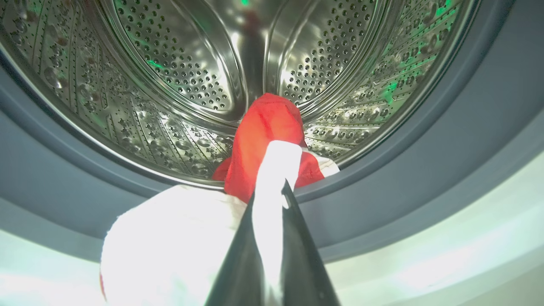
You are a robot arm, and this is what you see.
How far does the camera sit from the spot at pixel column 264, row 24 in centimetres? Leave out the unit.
35.1
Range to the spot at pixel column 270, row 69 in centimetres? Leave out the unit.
38.9
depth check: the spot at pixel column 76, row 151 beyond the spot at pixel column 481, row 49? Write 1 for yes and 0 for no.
1
